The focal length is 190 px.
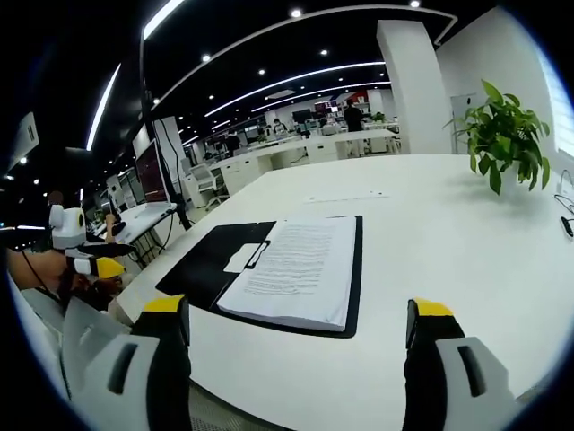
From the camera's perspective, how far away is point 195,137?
16.768ft

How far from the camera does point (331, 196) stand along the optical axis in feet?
2.034

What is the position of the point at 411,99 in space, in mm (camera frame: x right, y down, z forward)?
(1579, -1638, 1808)

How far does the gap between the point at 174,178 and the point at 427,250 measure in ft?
16.086

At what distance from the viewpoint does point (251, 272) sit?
0.355m

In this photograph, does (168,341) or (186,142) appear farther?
(186,142)

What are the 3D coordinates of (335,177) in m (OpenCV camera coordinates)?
(0.181, -0.188, 0.801)

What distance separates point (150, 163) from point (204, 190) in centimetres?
281.7

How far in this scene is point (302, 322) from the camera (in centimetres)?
23.2

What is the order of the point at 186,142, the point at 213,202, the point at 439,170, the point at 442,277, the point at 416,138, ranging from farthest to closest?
1. the point at 186,142
2. the point at 213,202
3. the point at 416,138
4. the point at 439,170
5. the point at 442,277

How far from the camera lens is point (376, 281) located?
10.64 inches

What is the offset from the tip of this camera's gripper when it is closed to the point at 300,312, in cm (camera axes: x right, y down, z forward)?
(0.5, 6.8, 11.8)

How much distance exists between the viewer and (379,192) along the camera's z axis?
557mm

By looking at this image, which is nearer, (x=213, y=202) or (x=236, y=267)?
(x=236, y=267)

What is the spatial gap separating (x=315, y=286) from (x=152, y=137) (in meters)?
0.760

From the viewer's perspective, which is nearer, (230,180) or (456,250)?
(456,250)

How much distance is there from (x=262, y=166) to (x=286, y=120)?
151.43 inches

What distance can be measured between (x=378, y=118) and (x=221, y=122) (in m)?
4.908

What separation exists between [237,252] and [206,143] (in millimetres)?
5946

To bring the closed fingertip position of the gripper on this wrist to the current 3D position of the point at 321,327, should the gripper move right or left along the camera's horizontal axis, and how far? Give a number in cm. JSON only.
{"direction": "right", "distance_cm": 3.2}

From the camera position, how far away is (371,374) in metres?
0.146

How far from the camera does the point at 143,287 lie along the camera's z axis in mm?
390

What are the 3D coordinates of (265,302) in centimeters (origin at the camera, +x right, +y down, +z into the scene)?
(-4.5, 12.9, 27.7)

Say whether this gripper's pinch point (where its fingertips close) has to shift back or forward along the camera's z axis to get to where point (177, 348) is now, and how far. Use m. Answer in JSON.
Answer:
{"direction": "back", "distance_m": 0.069}

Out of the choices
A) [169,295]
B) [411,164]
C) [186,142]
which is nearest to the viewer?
[169,295]

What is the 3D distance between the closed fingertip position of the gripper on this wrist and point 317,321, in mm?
124

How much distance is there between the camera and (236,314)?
276 millimetres
